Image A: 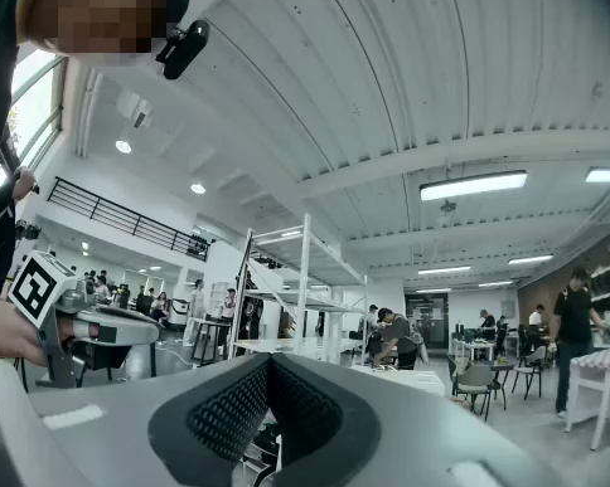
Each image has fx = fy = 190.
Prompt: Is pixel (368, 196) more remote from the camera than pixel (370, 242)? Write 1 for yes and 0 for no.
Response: 0

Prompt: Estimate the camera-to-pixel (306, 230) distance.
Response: 1.4 meters

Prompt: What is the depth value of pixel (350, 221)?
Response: 3.3 meters

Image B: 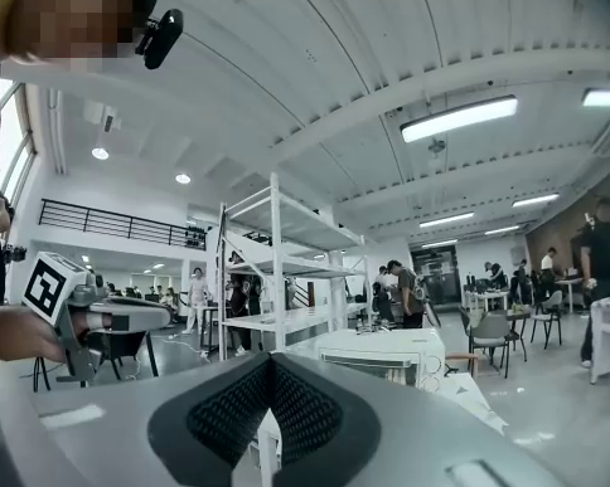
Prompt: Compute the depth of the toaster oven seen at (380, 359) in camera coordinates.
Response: 0.5 meters

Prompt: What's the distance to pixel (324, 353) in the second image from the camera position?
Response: 0.6 meters

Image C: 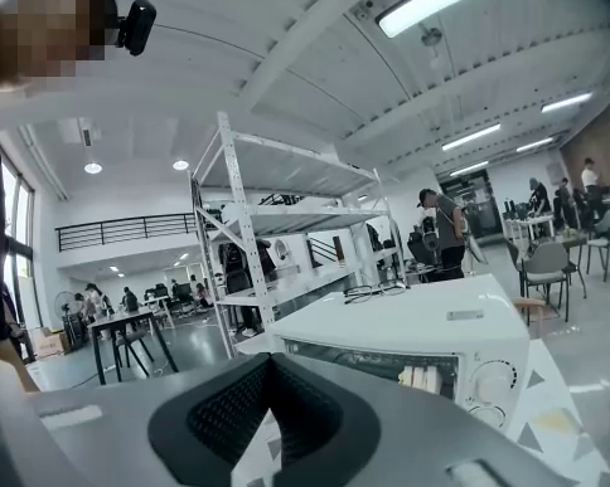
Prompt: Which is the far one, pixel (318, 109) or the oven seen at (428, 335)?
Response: pixel (318, 109)

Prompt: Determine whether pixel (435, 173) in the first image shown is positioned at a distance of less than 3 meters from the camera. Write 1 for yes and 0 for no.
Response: 1

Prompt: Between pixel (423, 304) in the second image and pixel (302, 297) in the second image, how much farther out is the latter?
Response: 3.5 meters

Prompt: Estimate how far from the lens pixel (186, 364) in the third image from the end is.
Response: 2.3 meters

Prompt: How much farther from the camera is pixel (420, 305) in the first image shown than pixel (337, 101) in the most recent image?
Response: 3.2 meters

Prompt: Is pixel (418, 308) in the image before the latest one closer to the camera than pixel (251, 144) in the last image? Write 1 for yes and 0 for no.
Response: 0

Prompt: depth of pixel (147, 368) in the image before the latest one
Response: 1.6 meters

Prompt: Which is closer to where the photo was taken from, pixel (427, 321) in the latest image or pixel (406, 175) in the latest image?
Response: pixel (427, 321) in the latest image

